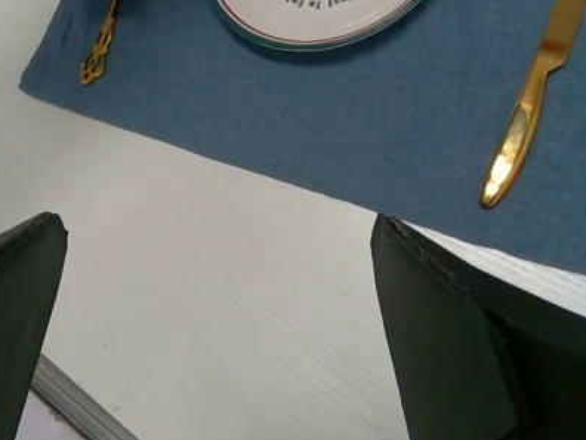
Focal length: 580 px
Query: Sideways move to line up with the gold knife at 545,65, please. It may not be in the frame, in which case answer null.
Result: Around 19.8cm right.
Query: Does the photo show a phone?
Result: no
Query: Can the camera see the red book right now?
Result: no
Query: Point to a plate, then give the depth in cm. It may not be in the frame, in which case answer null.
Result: 329,28, 42.6cm
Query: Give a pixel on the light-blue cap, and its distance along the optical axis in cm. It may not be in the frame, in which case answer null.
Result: null
